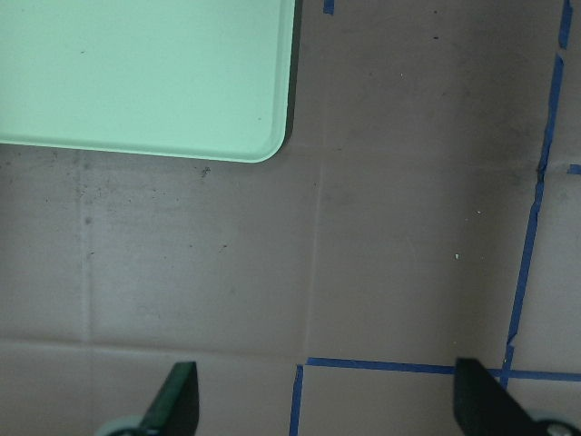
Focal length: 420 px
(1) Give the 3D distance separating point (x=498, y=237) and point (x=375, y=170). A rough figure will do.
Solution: 155 mm.
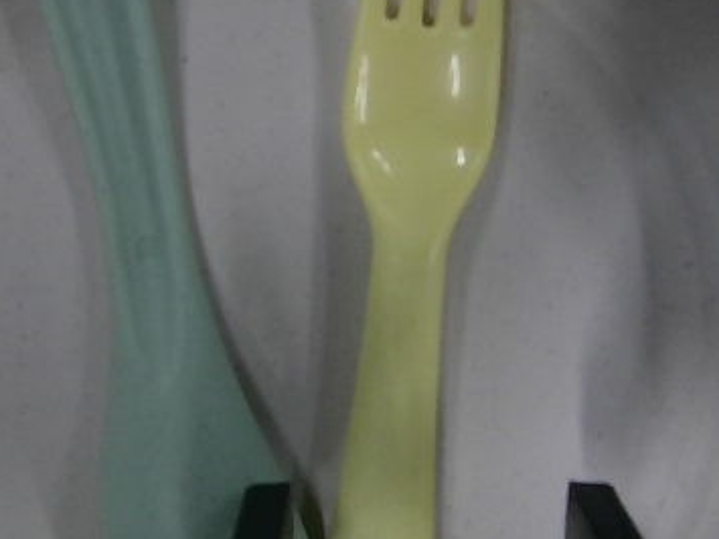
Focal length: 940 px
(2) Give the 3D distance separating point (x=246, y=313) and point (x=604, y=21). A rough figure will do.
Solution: 79 mm.
